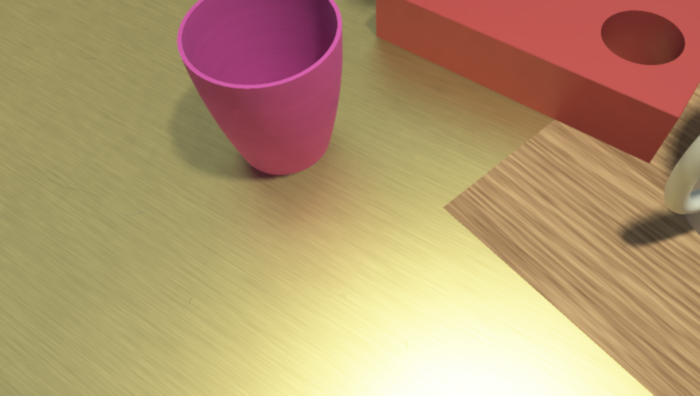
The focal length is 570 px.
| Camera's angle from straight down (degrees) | 33° |
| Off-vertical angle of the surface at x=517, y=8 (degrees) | 90° |
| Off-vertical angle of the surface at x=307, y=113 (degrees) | 6° |
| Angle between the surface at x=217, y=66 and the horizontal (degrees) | 82° |
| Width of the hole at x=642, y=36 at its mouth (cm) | 4.4 centimetres |
